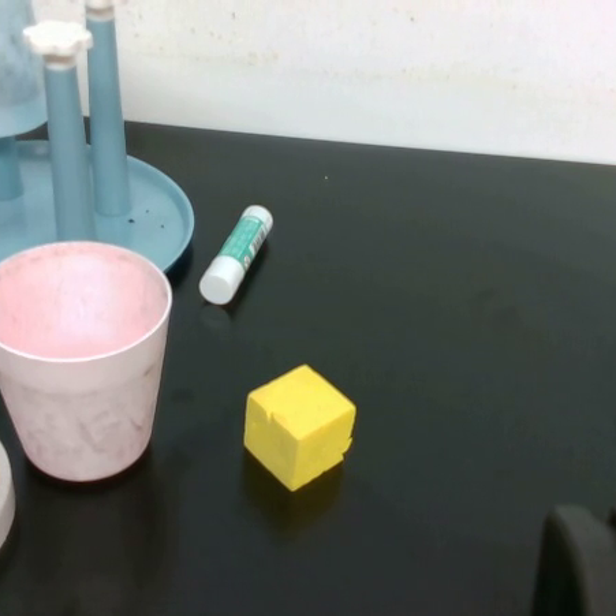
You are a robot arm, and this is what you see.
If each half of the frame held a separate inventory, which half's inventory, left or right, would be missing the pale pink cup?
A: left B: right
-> B
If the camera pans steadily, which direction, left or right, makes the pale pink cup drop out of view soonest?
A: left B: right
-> B
